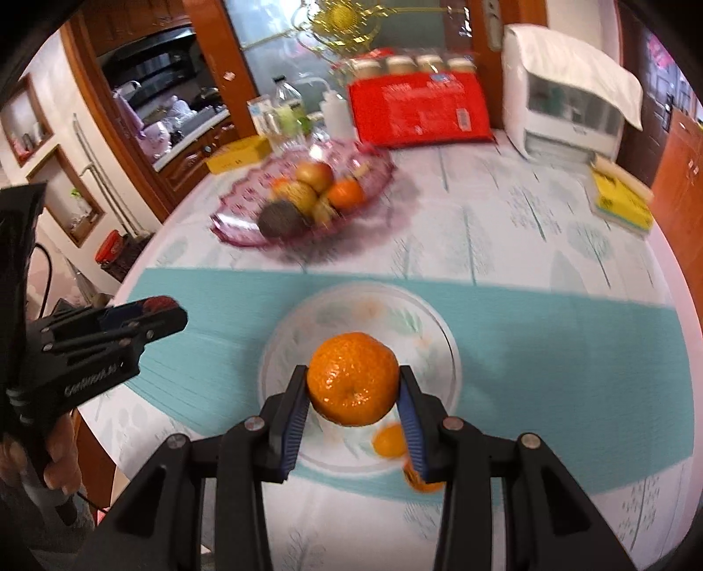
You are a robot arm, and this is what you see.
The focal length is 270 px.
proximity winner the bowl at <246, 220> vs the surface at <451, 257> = The surface at <451, 257>
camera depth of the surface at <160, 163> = 103 centimeters
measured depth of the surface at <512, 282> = 27 centimeters
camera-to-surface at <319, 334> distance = 29 centimeters
